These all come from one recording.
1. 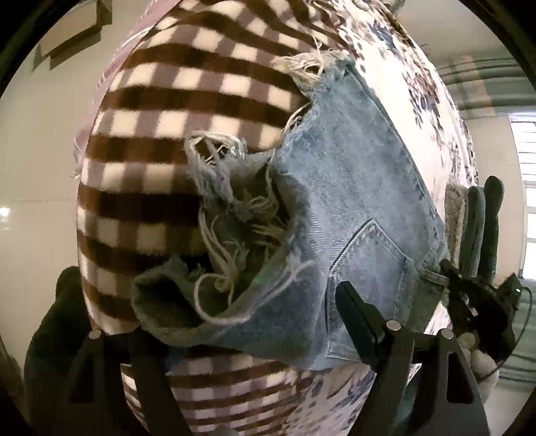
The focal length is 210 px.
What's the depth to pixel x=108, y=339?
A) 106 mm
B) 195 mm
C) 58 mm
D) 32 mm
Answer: C)
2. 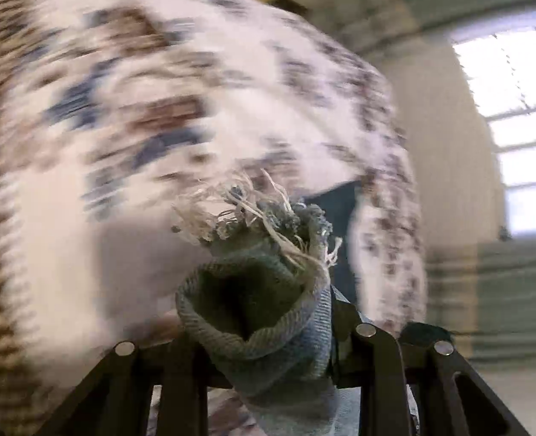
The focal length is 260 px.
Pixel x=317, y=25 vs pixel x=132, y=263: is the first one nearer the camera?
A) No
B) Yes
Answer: A)
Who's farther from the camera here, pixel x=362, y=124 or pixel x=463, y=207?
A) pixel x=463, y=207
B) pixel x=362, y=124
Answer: A)
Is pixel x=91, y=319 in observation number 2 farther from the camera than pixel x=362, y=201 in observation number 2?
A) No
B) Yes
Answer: A)
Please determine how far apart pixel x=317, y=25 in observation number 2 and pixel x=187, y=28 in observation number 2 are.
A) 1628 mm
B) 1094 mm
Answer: A)
